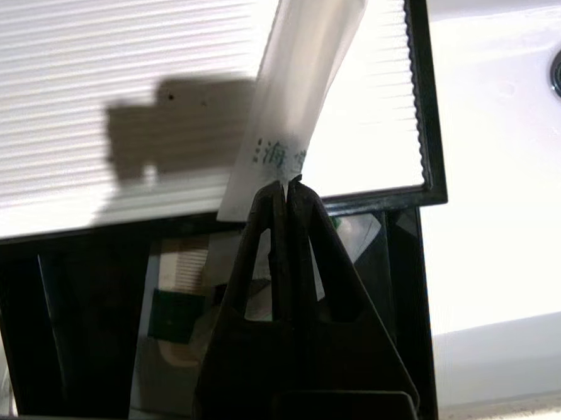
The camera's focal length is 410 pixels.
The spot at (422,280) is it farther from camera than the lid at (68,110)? yes
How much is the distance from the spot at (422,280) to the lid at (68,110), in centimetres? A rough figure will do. 18 cm
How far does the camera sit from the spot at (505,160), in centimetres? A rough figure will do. 40 cm
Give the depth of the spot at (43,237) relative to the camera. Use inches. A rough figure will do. 7 in
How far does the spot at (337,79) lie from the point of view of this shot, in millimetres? 186 mm
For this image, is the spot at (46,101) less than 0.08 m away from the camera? no
